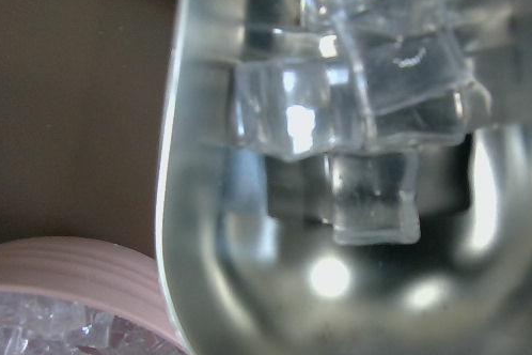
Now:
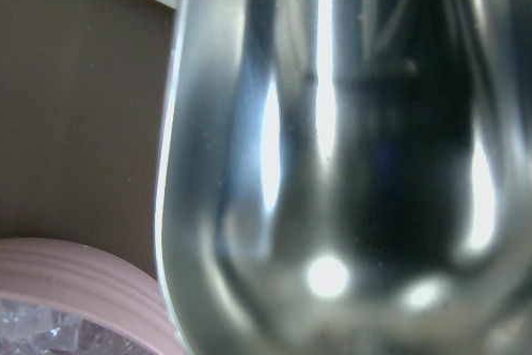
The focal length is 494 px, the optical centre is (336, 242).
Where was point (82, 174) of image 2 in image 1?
[113, 174]
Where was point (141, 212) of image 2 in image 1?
hidden
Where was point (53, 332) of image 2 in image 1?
[85, 329]
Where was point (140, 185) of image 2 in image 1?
hidden
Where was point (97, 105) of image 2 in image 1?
[129, 106]
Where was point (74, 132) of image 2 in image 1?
[105, 132]
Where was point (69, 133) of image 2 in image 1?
[101, 133]
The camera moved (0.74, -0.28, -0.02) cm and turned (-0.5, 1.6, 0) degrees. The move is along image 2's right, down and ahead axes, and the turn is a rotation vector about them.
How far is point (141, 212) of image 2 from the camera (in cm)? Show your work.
In image 1: hidden, so can't triangulate
Depth: about 29.8 cm
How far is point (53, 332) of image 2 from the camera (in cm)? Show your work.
In image 1: (85, 329)
Lens distortion: small
Corrected for the turn = (85, 329) rotated by (0.5, -1.6, 0) degrees = (68, 326)
Shift in x = 68 - 53 = 15 px
Pixels from centre = 68 - 336 = -268 px
Depth = (focal length * move right - pixels from centre * move ahead) / shift = (494 * 0.74 - (-268) * (-0.02)) / 15 = (365.56 - 5.36) / 15 = 360.2 / 15 = 24.0 cm
